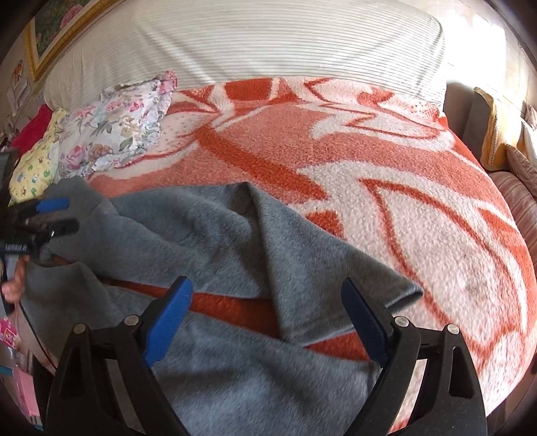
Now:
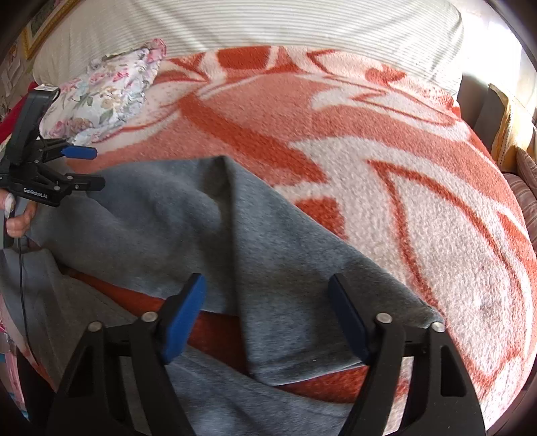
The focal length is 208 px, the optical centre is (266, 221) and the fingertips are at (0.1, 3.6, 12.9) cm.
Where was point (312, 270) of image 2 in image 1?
[321, 261]
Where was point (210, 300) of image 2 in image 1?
[248, 288]
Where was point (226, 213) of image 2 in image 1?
[254, 225]
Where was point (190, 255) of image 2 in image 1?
[228, 258]
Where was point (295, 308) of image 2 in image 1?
[311, 288]
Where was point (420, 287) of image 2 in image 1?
[406, 273]
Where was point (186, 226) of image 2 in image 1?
[222, 237]
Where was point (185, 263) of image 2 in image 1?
[225, 264]
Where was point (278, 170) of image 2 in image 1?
[289, 192]
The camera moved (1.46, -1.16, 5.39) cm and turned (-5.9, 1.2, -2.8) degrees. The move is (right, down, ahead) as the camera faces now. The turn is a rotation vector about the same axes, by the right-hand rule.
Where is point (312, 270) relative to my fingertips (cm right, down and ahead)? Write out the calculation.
Match in image 1: (321, 261)
Lens distortion: small
Without the rotation = (321, 261) rotated by (5.9, -1.2, 2.8) degrees = (314, 241)
Shift in y = 241 − 270 = -29 px
Pixels from centre = 241 − 221 = 20 px
Depth = (focal length × move down − pixels from centre × move ahead) ÷ shift = (208 × (-1.16) − 20 × 5.39) ÷ (-29) = (-241.28 − 107.8) ÷ (-29) = -349.08 ÷ (-29) = 12.0 cm
Right of the camera ≈ 2.8 cm
Down from the camera ≈ 3.0 cm
Offset = (right, down, depth) − fingertips = (2.8, 3.0, 12.0) − (0.1, 3.6, 12.9) = (2.7, -0.6, -0.9) cm
If I closed now, would that point be between the fingertips? maybe
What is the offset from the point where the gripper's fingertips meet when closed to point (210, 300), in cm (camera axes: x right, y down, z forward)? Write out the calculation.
Match in image 1: (248, 288)
Lens distortion: small
Without the rotation = (248, 288) rotated by (5.9, -1.2, 2.8) degrees = (241, 264)
Shift in y = 264 − 300 = -36 px
Pixels from centre = 264 − 221 = 43 px
Depth = (focal length × move down − pixels from centre × move ahead) ÷ shift = (208 × (-1.16) − 43 × 5.39) ÷ (-36) = (-241.28 − 231.77) ÷ (-36) = -473.05 ÷ (-36) = 13.1 cm
Right of the camera ≈ -3.8 cm
Down from the camera ≈ 5.4 cm
Offset = (right, down, depth) − fingertips = (-3.8, 5.4, 13.1) − (0.1, 3.6, 12.9) = (-3.9, 1.8, 0.2) cm
If I closed now, would that point be between the fingertips? maybe
